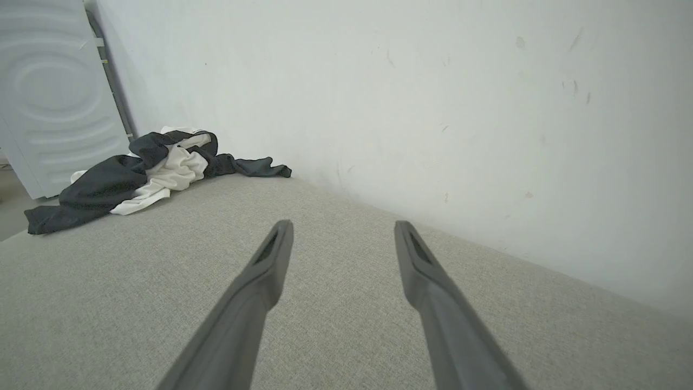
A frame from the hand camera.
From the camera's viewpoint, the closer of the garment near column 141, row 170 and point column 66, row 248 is point column 66, row 248.
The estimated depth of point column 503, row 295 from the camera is 0.280 m.
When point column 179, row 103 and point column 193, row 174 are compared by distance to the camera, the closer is point column 193, row 174.
